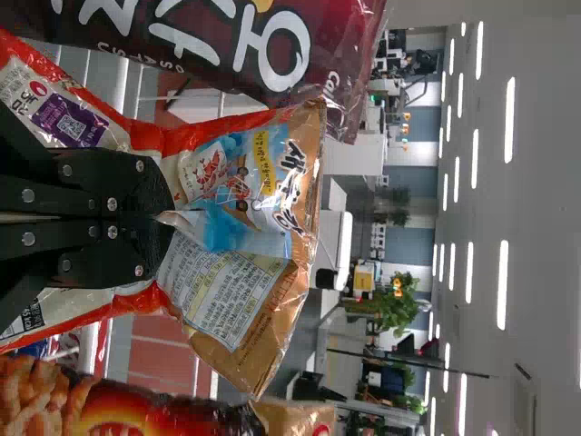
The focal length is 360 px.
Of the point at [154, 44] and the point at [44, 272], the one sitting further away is the point at [154, 44].
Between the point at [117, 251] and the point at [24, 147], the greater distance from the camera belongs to the point at [117, 251].
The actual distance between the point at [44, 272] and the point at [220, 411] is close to 13.9 cm.
